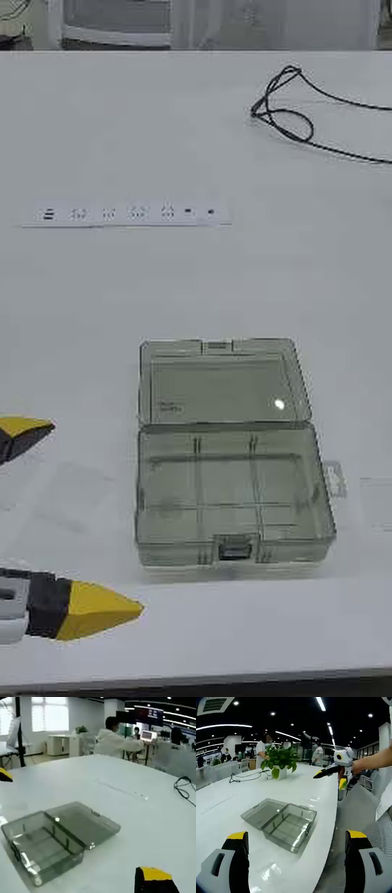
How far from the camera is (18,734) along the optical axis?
92.5cm

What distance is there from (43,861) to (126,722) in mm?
3958

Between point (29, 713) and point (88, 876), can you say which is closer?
point (88, 876)

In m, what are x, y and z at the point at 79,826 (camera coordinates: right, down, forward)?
(-0.043, 0.074, 0.342)

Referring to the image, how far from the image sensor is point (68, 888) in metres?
0.21

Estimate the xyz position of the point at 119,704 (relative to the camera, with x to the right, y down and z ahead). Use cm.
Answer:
(111.2, -372.7, 525.7)

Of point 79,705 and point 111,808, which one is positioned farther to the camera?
point 79,705

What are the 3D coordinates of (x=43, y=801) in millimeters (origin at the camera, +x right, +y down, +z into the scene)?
(-185, 21, 479)

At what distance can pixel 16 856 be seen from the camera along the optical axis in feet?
0.72

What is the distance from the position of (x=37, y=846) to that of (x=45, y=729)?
557.3cm

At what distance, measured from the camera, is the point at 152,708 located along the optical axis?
2315 mm

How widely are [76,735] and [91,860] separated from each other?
411.3 cm

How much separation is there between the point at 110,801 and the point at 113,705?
6134 mm

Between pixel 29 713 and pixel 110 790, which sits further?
pixel 29 713

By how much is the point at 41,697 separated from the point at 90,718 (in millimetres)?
2415

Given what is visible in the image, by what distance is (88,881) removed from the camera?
0.23m

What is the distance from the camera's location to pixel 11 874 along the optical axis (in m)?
0.21

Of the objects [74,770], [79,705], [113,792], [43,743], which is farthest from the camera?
[79,705]

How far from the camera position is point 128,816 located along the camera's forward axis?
1.477 ft

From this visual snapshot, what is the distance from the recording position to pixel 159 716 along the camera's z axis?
230.6 centimetres

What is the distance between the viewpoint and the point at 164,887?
0.07m

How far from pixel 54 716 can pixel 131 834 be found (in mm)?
5790

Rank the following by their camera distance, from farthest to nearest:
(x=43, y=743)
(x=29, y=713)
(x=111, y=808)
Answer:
(x=43, y=743) → (x=29, y=713) → (x=111, y=808)
